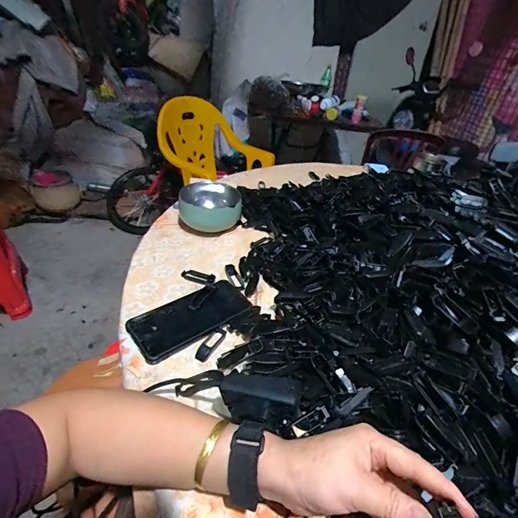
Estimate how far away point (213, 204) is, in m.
0.610
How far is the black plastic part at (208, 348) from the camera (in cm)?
41.7
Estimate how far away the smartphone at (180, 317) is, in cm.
44.8
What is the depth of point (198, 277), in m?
0.512
